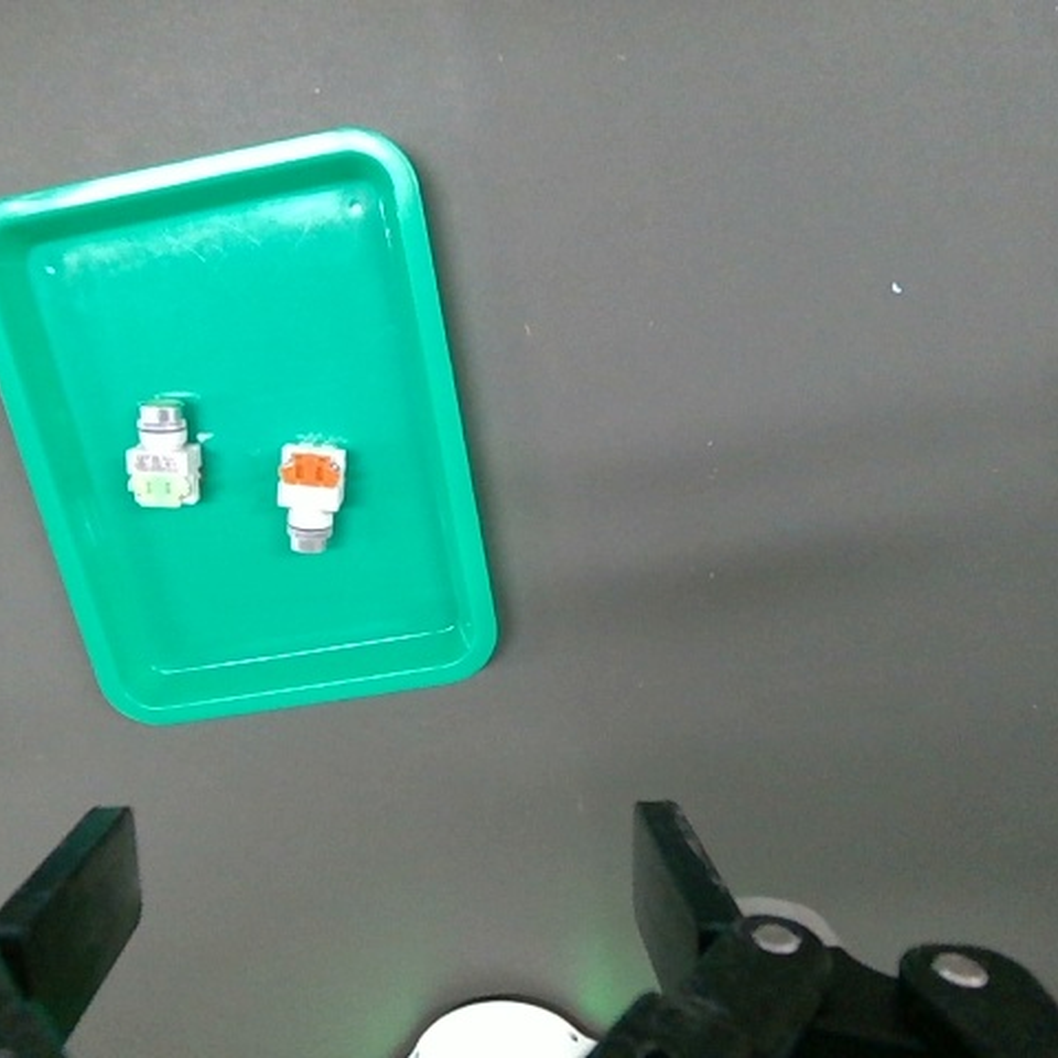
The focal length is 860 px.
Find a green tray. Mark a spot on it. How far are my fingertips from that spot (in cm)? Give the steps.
Where the fingertips would meet: at (389, 861), depth: about 16.4 cm
Green tray: at (252, 285), depth: about 50.3 cm
Forward = object depth - fingertip depth = 50.3 - 16.4 = 33.9 cm
Right of the fingertips: about -10.2 cm
Down from the fingertips: about -21.2 cm
Straight-line distance = sqrt(forward^2 + right^2 + down^2) = sqrt(33.9^2 + (-10.2)^2 + (-21.2)^2) = 41.3 cm
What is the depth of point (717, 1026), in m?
0.083
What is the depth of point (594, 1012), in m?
0.667
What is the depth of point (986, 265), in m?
0.486
